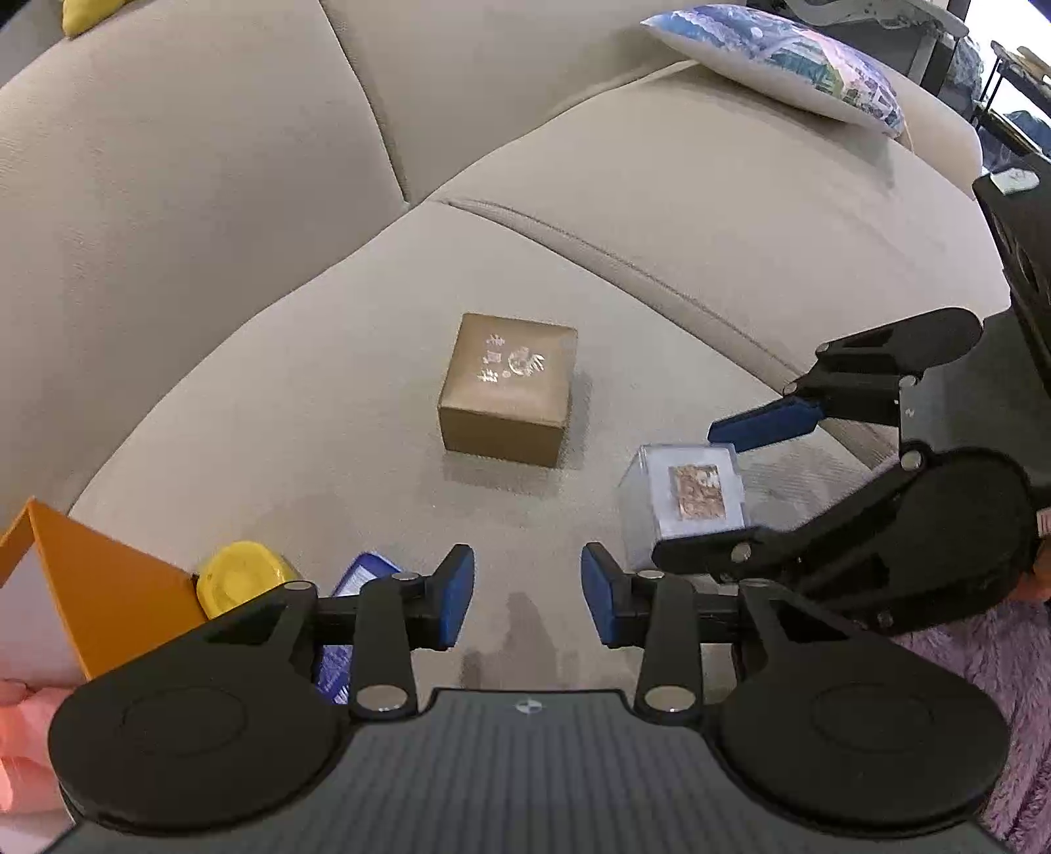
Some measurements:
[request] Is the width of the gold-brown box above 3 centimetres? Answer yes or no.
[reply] Yes
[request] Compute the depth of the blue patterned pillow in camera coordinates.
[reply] 39.5 centimetres
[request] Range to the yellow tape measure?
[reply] 19.3 centimetres
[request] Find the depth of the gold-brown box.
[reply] 23.4 centimetres
